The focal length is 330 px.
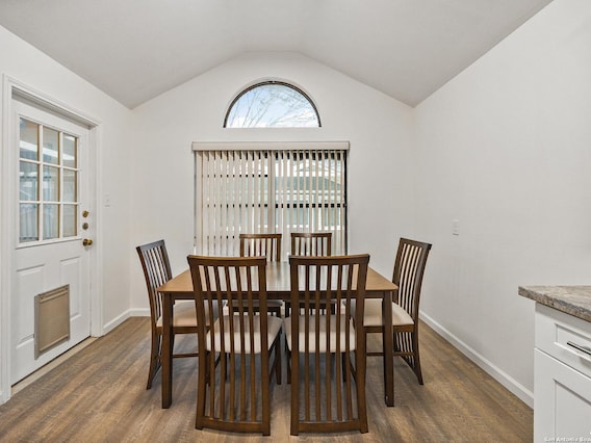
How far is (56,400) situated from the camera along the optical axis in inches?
79.9

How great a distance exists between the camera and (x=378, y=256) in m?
3.76

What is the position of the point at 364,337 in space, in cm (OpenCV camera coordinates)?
(36, 60, 171)

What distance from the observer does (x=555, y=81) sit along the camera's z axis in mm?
1764

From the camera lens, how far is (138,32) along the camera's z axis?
267 centimetres

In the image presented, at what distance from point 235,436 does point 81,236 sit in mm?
2231

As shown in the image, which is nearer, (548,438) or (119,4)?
(548,438)

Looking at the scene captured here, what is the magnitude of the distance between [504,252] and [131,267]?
356cm

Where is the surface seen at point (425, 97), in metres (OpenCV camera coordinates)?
(1.34, -1.28, 3.38)

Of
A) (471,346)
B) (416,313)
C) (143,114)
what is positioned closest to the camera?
(416,313)

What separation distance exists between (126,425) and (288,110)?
327 centimetres

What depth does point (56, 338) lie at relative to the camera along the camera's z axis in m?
2.61

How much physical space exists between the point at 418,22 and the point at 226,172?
2335 millimetres

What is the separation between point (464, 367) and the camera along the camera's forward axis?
241 cm

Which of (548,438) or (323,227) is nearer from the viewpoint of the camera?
(548,438)

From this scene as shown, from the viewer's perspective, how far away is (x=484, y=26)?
2.18 metres

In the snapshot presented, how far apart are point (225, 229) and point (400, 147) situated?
220 centimetres

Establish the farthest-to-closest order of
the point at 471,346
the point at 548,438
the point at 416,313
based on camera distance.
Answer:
the point at 471,346, the point at 416,313, the point at 548,438

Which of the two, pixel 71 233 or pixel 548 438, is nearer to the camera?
pixel 548 438

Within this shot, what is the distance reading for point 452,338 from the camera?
2.86m

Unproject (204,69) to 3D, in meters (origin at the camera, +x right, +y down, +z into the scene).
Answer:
(-1.01, -1.69, 3.68)

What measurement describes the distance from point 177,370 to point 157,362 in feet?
0.78

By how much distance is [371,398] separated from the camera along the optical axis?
6.63 feet
